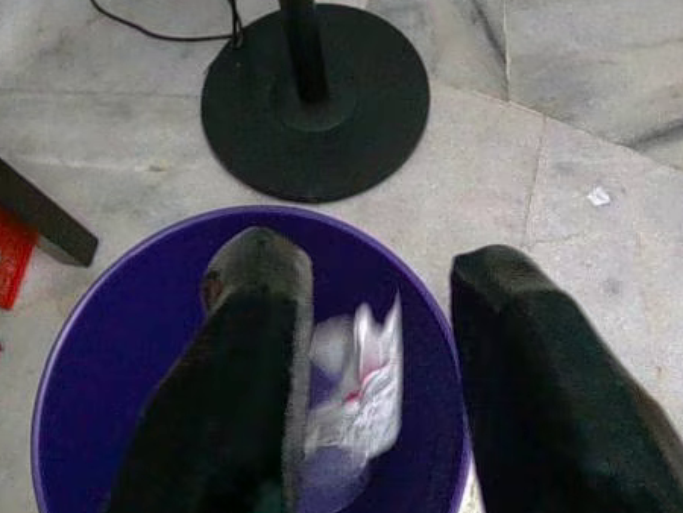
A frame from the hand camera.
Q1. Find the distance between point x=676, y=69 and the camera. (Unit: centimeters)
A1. About 78.6 centimeters

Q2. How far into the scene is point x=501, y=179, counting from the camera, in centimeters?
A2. About 74.8 centimeters

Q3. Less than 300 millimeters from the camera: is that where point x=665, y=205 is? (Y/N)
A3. N

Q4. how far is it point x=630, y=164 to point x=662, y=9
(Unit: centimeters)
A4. About 24.0 centimeters

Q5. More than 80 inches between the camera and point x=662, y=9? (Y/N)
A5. N

